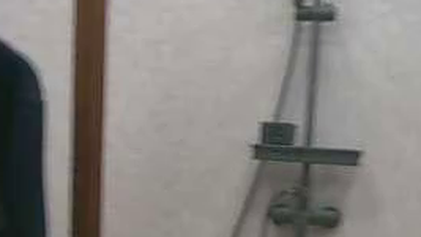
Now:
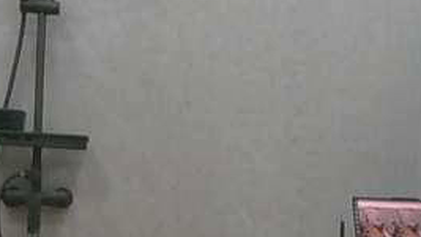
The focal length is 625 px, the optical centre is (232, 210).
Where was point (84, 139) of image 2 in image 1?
[356, 155]
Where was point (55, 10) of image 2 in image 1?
[331, 16]
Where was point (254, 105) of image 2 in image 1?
out of view
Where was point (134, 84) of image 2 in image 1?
[415, 93]
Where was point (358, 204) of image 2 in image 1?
out of view
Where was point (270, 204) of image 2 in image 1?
out of view
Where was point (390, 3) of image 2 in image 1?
out of view
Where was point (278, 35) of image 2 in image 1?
out of view
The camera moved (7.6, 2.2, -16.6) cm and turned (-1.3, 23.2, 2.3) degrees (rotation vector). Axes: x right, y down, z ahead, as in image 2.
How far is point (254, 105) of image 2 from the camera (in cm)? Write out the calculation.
Match in image 1: out of view, so can't triangulate
Estimated depth ≈ 193.6 cm
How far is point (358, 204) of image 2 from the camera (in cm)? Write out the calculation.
Match in image 1: out of view, so can't triangulate
Estimated depth ≈ 184.2 cm
